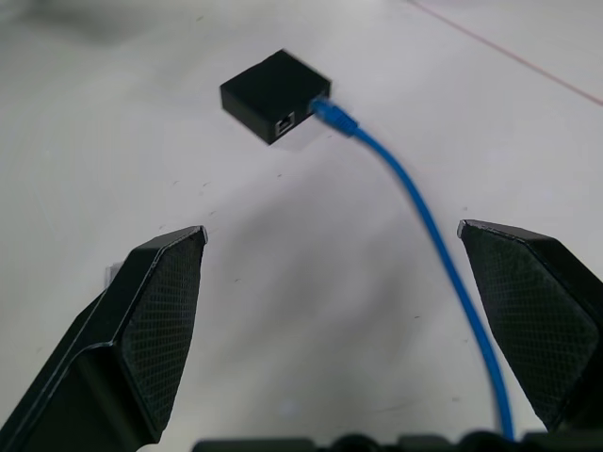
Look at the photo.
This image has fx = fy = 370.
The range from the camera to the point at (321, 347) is 154 mm.
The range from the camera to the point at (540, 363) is 70 mm.
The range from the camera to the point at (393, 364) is 152 mm.
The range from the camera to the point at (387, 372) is 151 mm.
